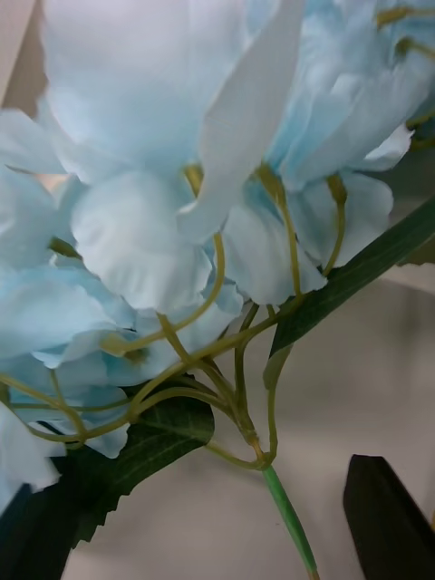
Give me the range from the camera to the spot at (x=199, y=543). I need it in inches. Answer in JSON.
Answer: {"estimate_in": 5}
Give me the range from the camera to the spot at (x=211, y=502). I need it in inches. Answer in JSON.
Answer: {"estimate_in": 5}
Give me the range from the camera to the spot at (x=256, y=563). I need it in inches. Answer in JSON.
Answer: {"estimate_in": 5}
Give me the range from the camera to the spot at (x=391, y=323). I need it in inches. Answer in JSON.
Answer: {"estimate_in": 5}
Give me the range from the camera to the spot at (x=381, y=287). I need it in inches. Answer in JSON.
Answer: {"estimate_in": 6}
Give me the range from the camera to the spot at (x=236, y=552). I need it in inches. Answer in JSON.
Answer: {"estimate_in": 5}
